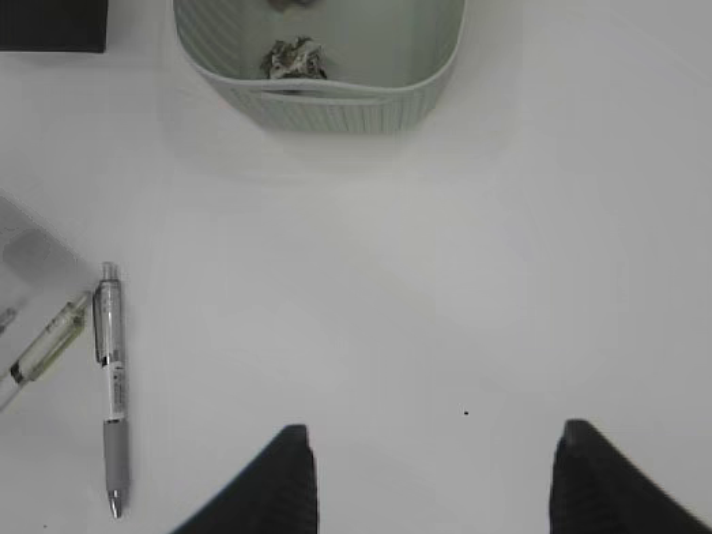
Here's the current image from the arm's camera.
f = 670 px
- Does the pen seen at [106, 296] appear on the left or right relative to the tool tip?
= left
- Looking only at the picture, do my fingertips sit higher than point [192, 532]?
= yes
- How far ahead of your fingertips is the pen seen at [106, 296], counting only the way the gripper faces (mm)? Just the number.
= 275
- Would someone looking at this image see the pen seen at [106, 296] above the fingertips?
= yes
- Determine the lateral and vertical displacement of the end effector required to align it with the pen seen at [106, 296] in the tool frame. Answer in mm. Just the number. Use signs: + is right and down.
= (-191, 91)
